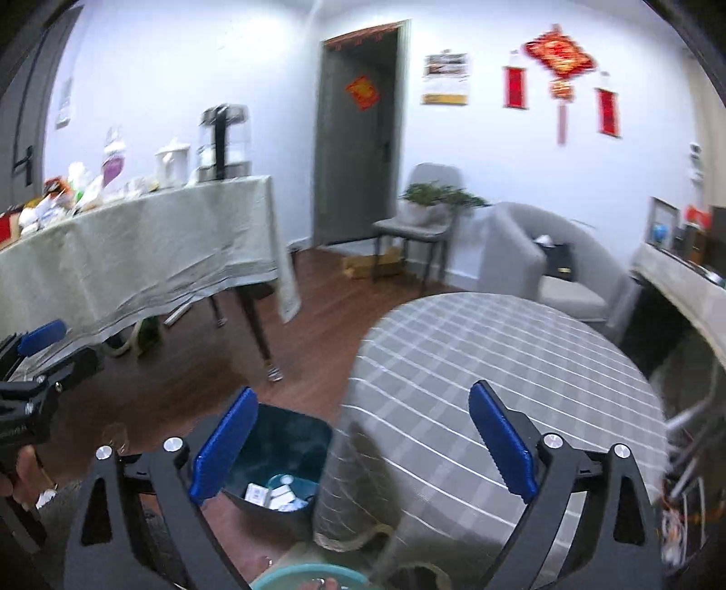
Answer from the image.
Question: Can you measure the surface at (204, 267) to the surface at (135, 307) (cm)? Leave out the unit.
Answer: 20.7

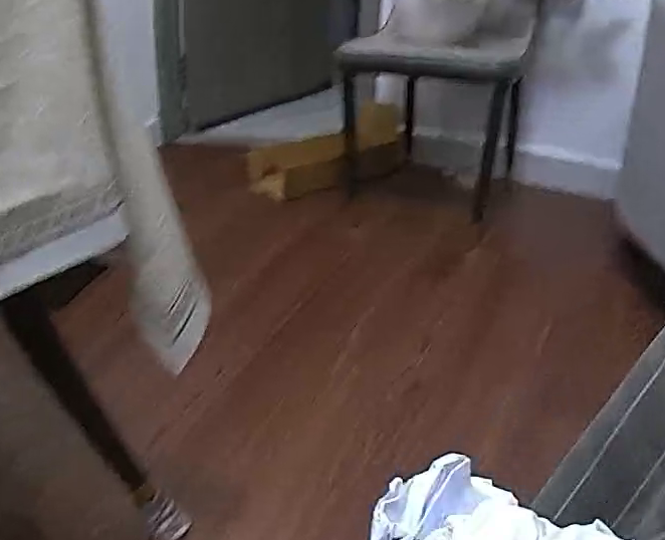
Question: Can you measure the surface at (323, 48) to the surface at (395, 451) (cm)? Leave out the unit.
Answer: 227.6

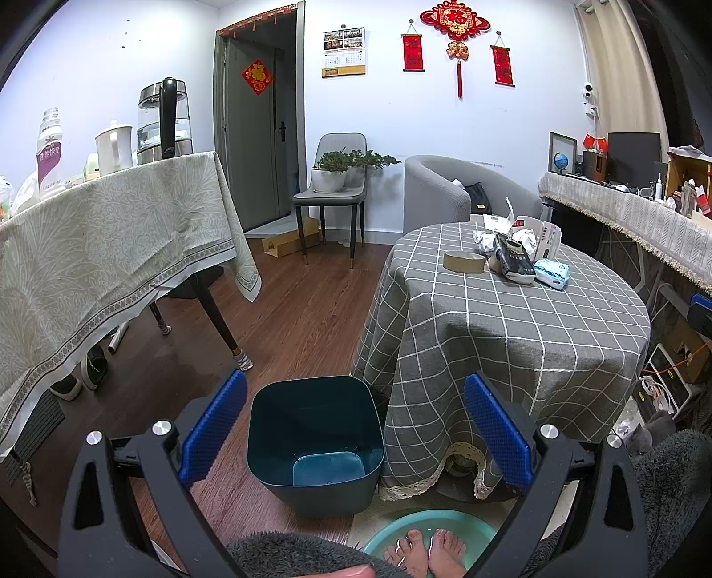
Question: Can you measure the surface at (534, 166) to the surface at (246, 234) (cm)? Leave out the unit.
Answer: 247.8

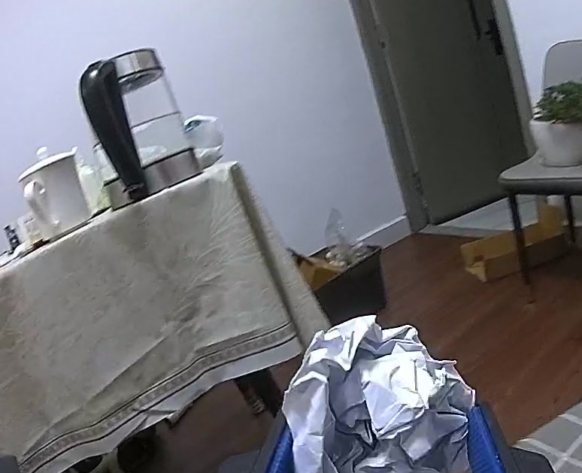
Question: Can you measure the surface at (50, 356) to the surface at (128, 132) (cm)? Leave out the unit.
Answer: 30.4

